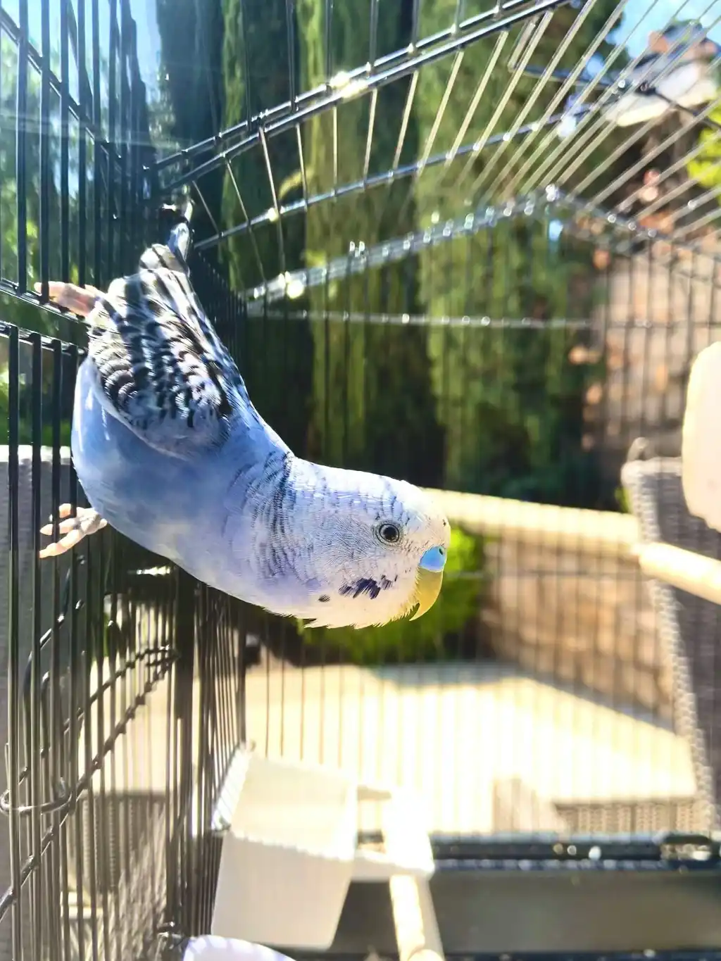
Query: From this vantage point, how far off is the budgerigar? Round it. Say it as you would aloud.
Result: eight inches
